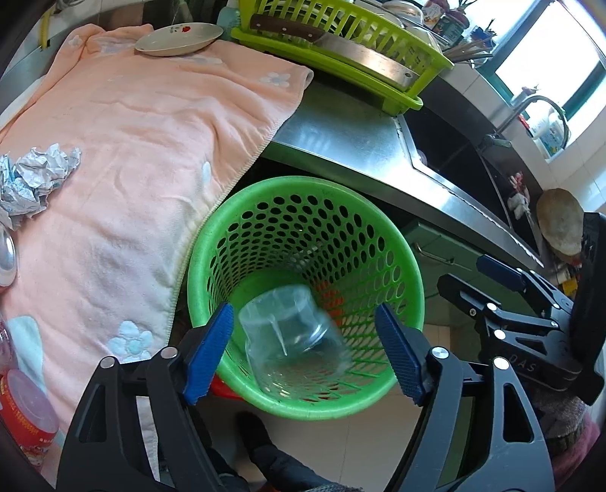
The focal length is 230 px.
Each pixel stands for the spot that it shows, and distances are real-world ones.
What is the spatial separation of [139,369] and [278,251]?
340 mm

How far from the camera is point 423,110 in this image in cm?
58.8

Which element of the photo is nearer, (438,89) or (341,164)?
(341,164)

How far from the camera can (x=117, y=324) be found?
4.62 inches

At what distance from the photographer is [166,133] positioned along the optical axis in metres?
0.192

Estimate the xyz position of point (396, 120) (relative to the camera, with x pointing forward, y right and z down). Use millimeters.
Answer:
(404, 187, -254)

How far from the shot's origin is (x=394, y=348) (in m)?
0.089

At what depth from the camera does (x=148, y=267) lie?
146mm

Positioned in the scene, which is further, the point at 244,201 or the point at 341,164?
the point at 341,164

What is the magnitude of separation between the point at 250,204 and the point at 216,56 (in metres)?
0.315

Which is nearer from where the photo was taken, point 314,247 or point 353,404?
point 353,404

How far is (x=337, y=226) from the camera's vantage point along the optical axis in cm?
33.8

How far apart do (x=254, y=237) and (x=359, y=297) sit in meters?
0.192

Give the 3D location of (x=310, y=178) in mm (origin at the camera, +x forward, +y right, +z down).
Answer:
(283, 6, -82)

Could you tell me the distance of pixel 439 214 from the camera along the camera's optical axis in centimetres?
32.4

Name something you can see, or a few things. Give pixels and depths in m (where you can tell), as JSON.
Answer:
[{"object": "blurred clear plastic cup", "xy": [291, 336]}, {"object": "green basket", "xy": [401, 260], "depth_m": 0.294}]

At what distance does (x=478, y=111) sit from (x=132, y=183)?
0.942 metres

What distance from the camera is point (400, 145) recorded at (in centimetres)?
35.8
